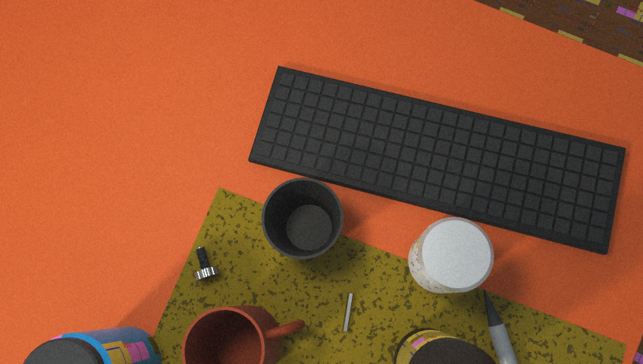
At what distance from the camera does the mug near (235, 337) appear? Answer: approx. 24.1 in
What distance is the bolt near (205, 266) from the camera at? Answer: approx. 24.4 in
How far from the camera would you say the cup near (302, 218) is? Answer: approx. 25.1 in
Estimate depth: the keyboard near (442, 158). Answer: approx. 24.8 in
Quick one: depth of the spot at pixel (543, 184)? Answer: approx. 24.3 in
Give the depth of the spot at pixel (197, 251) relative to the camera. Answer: approx. 24.6 in
